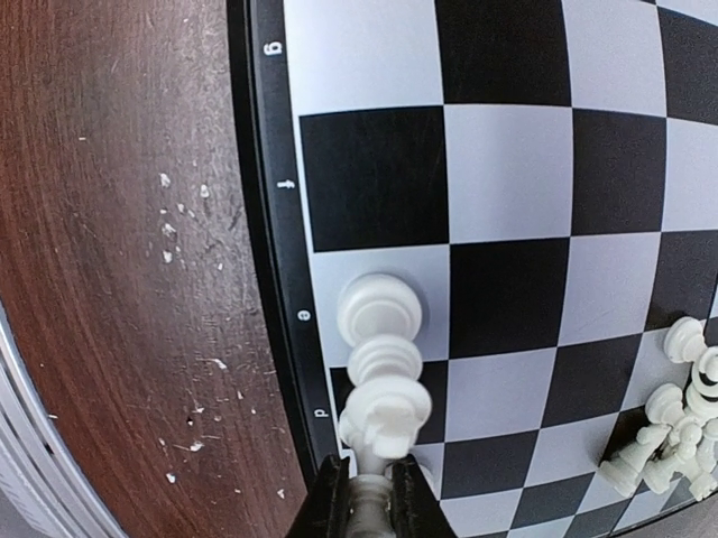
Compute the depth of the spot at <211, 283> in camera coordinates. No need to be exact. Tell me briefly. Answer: In this image, the depth of the spot at <211, 283> is roughly 0.11 m.
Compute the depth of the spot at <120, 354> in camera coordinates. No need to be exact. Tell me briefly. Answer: In this image, the depth of the spot at <120, 354> is roughly 0.12 m.
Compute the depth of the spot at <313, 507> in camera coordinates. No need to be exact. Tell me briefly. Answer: In this image, the depth of the spot at <313, 507> is roughly 0.07 m.
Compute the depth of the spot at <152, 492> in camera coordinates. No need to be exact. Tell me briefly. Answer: In this image, the depth of the spot at <152, 492> is roughly 0.15 m.
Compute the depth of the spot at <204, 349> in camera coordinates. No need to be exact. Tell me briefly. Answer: In this image, the depth of the spot at <204, 349> is roughly 0.12 m.
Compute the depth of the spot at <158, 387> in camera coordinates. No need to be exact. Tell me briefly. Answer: In this image, the depth of the spot at <158, 387> is roughly 0.12 m.
